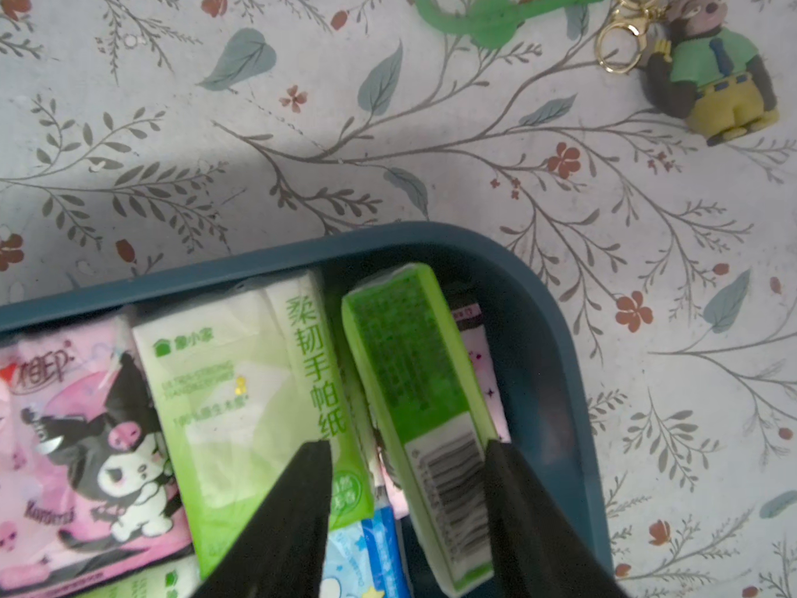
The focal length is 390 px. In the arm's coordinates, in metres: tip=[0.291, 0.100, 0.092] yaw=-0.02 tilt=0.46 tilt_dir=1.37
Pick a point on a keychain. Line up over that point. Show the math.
Keychain: at (711, 74)
Spot straight below the gripper: (407, 461)
Offset right in the image ≈ 0.139 m
Offset up in the image ≈ 0.120 m
Image right, in the arm's axes = (cos(yaw), sin(yaw)) = (cos(-0.02), sin(-0.02)) = (1.000, -0.020)
Image up, in the arm's axes = (-sin(yaw), cos(yaw)) = (0.020, 1.000)
Move = offset right · image right + offset up · image up = 0.139 · (1.000, -0.020) + 0.120 · (0.020, 1.000) = (0.141, 0.117) m
Goal = tip + move = (0.291, 0.100) + (0.141, 0.117) = (0.432, 0.217) m
Length of the move = √(0.141² + 0.117²) = 0.183 m
Lined up to begin with (within 0.02 m)? 0.183 ≥ 0.02, so no
